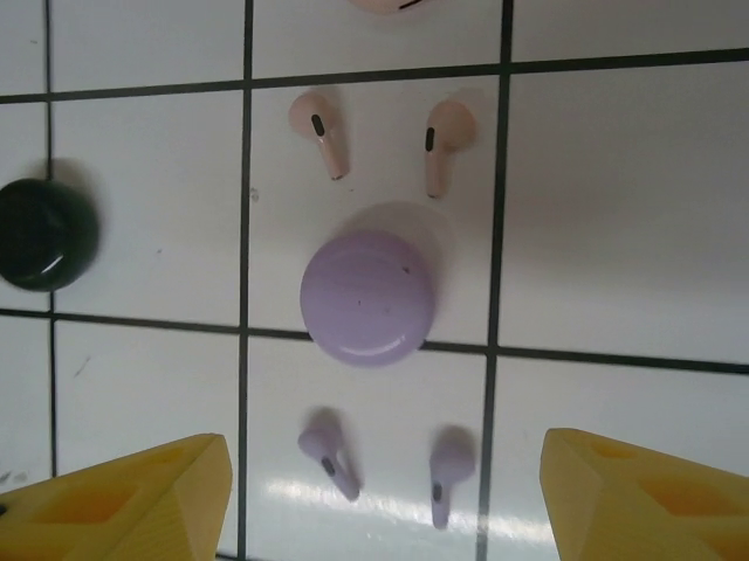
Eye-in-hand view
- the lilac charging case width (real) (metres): 0.05
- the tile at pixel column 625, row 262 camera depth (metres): 0.16
